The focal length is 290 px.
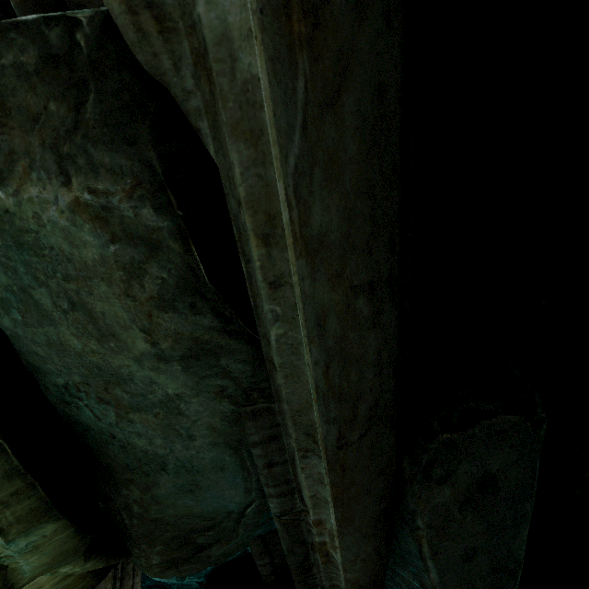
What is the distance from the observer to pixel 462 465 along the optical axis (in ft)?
4.24

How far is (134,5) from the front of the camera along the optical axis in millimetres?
751

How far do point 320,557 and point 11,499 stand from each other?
1583mm

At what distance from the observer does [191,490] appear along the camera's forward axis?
1.76 metres

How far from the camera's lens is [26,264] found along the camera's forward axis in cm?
100

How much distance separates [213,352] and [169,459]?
2.80ft

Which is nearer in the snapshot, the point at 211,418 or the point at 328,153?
the point at 328,153

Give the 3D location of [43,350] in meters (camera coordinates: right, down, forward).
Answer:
(-1.04, 0.23, 1.23)

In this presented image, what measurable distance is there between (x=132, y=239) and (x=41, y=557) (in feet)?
5.88

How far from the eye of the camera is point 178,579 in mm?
2387

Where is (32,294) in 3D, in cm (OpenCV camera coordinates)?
(-94, 0, 106)

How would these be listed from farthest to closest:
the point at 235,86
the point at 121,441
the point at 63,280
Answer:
the point at 121,441
the point at 63,280
the point at 235,86

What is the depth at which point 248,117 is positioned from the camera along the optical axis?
2.37 feet

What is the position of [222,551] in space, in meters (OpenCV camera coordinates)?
(-0.54, 1.93, 2.21)

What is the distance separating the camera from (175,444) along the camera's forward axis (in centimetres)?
152

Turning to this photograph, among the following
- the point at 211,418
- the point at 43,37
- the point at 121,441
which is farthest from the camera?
the point at 121,441

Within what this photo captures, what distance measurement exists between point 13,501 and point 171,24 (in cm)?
192

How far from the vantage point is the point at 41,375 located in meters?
1.33

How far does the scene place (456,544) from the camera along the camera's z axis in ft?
4.42

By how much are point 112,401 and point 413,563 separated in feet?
5.33

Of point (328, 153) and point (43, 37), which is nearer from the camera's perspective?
point (328, 153)

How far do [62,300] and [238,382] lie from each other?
29.0 inches

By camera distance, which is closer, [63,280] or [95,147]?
[95,147]
